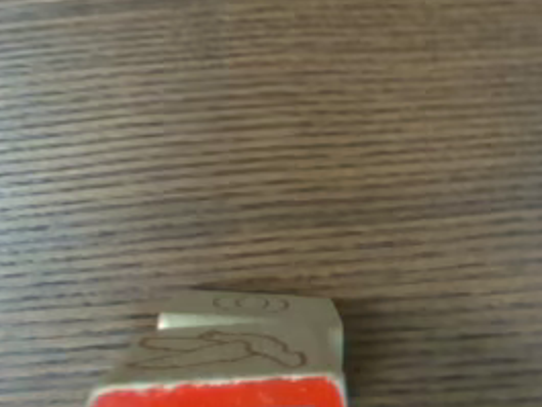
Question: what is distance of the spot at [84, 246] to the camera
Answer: 141 millimeters

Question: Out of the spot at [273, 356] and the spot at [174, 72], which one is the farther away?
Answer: the spot at [174, 72]

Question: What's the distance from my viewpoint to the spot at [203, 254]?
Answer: 140 millimeters

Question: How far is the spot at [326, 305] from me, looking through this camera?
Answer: 123 millimeters

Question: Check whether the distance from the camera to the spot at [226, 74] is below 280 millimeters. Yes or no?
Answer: yes

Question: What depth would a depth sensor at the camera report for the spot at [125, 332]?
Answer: 141 millimeters

